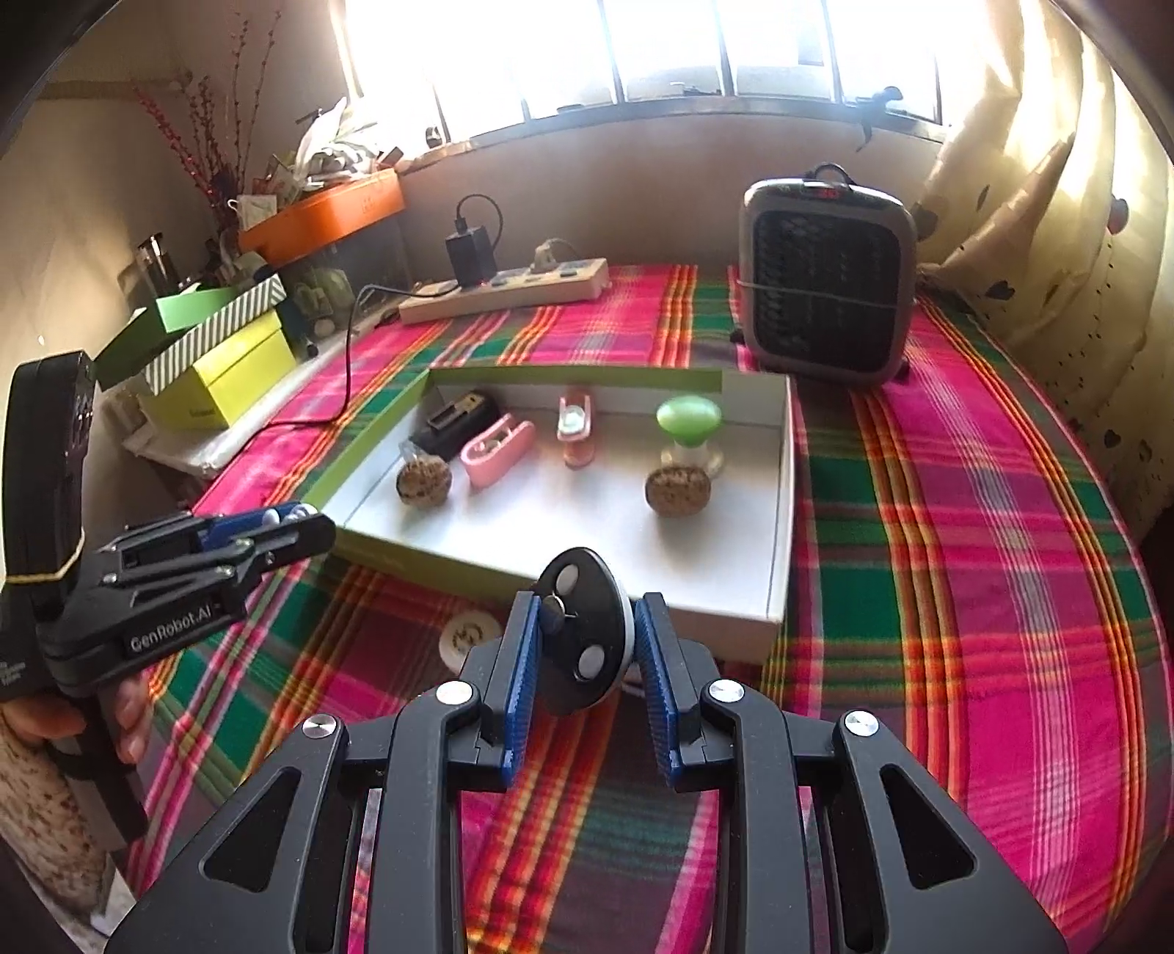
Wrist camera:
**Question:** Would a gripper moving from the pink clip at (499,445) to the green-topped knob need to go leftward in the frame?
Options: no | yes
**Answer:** no

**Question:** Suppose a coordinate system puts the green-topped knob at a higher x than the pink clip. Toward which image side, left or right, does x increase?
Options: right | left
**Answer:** right

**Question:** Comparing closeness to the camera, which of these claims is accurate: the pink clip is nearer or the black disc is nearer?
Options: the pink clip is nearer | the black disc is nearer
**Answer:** the black disc is nearer

